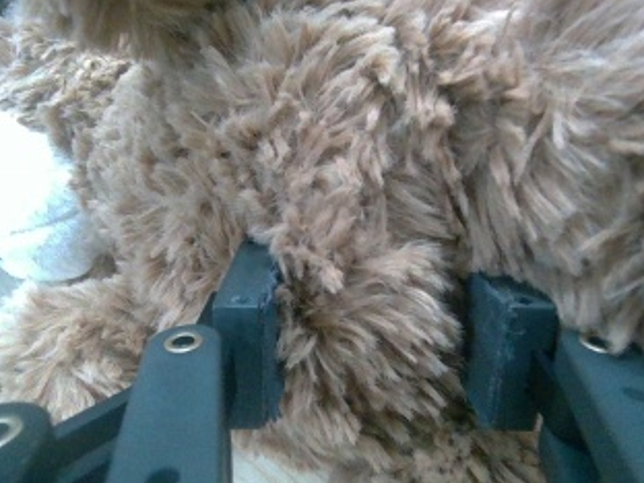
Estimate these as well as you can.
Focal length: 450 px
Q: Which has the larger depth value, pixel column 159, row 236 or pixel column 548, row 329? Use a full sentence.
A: Given pixel column 159, row 236 and pixel column 548, row 329, the farther one from the lens is pixel column 159, row 236.
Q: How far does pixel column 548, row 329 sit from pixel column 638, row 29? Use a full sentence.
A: The straight-line distance between pixel column 638, row 29 and pixel column 548, row 329 is 4.5cm.
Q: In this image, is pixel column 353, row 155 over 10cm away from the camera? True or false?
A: false
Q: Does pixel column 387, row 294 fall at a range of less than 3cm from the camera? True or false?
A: false
